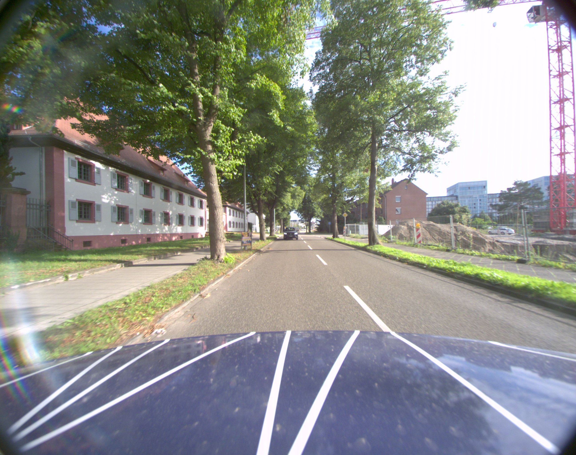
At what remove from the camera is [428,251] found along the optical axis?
39.0 ft

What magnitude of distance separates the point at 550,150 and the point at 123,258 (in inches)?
2399

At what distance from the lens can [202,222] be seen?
114 feet

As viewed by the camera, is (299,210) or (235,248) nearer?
(235,248)

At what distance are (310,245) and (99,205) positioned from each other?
56.2 feet

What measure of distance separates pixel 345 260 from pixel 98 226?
1886cm

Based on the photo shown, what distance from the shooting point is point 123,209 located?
1875cm

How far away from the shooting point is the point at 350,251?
1338 centimetres

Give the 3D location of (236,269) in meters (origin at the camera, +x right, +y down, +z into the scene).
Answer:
(-2.04, 1.55, 7.82)

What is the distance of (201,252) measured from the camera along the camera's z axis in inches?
514

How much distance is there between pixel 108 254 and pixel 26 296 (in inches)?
281

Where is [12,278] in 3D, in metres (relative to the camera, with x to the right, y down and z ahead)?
(-7.69, 1.34, 5.62)

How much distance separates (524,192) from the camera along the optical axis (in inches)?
2526

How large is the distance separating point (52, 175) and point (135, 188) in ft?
22.1

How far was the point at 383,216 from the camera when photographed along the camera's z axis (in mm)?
48777

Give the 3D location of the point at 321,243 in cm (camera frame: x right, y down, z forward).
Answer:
(316, 132, 1951)

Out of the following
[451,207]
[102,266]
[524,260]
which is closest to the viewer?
[102,266]

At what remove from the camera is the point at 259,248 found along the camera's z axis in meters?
15.2

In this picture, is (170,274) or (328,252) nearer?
(170,274)

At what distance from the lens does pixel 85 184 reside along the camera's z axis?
1502 centimetres

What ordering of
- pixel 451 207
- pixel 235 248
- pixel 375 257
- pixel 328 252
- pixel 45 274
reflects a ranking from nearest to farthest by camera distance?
1. pixel 45 274
2. pixel 375 257
3. pixel 328 252
4. pixel 235 248
5. pixel 451 207

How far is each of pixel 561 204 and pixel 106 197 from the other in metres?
64.9

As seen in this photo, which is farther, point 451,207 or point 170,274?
point 451,207
